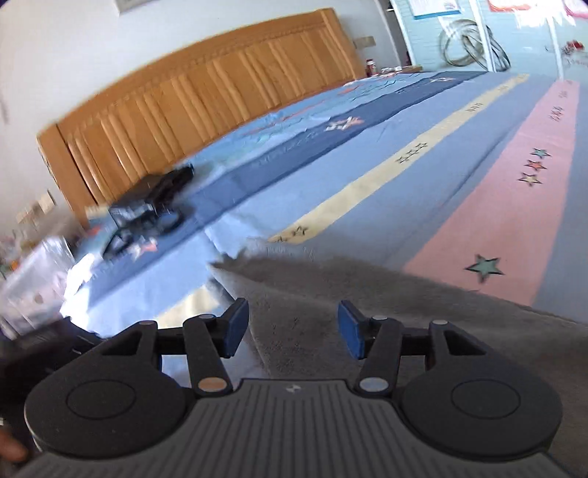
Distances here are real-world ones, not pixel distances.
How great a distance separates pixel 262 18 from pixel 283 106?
68.9cm

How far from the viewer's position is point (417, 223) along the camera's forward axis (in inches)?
11.46

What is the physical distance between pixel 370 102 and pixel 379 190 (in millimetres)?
673

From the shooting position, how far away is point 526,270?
7.34 inches

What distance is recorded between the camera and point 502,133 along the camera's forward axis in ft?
1.358

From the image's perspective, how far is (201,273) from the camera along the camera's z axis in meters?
0.348

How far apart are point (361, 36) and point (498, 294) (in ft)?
7.275

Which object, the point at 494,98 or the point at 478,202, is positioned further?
the point at 494,98

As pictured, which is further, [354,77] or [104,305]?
[354,77]

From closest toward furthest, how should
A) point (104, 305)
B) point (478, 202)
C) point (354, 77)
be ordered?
point (478, 202)
point (104, 305)
point (354, 77)

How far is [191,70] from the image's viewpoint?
1.026m

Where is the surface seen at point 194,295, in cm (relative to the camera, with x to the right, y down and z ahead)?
(-12.4, 6.8, 31.5)

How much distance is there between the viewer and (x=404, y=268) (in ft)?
0.799

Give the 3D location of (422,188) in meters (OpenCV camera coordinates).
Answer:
(0.172, -0.070, 0.345)

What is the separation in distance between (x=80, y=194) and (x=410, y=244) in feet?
4.059

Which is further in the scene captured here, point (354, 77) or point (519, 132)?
point (354, 77)

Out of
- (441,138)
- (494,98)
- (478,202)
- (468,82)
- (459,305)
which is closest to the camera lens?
(459,305)

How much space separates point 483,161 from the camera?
0.351m

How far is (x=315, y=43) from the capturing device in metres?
1.295

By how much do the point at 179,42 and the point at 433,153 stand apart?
1.374 meters

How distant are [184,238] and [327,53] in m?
1.468

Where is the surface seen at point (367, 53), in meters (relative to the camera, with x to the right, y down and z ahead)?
(0.559, -1.469, 1.755)

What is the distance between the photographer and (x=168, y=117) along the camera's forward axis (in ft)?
3.387
